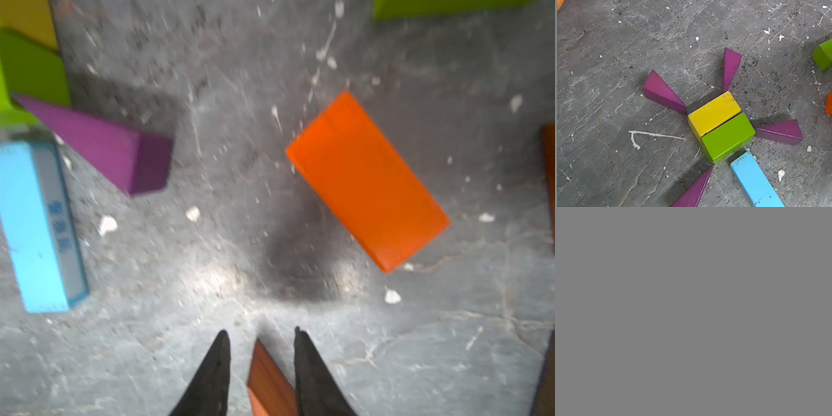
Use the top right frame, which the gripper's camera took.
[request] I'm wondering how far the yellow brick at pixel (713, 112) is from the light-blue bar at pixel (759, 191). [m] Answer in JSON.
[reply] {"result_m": 0.100}
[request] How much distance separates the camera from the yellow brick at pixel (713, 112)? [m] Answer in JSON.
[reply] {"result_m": 0.321}
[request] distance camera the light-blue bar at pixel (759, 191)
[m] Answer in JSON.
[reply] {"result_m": 0.302}
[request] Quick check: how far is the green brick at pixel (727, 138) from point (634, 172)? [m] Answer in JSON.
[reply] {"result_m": 0.113}
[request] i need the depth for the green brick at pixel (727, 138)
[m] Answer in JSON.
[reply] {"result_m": 0.309}
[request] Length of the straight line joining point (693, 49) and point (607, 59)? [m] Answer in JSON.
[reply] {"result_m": 0.115}
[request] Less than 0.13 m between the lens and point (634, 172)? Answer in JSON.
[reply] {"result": false}
